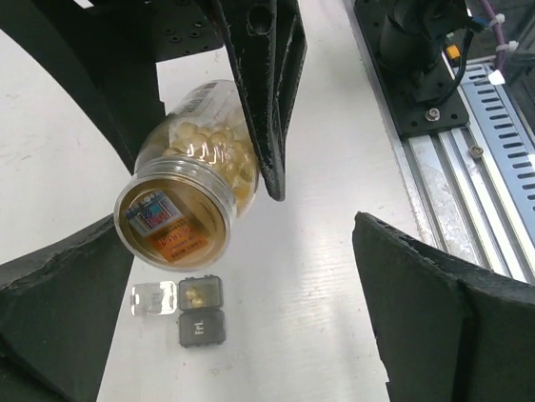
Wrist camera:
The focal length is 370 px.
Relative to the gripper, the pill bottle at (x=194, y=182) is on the left.
